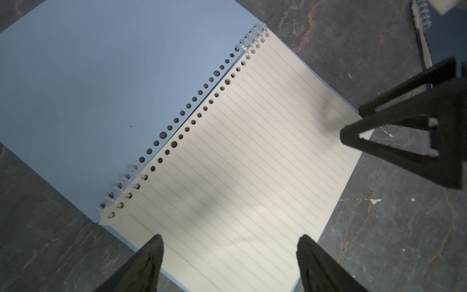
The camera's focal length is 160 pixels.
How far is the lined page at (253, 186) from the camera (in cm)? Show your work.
Actual span ≈ 25.8 cm
Opposite edges: (174, 277), (335, 94)
Span in pixels = √((335 - 174)² + (277 - 94)²) = 244 px
Distance from the camera = focal length × actual span / span in pixels = 160 × 25.8 / 244 = 16.9 cm
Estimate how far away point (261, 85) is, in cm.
19.2
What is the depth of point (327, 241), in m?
0.175
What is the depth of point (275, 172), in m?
0.177
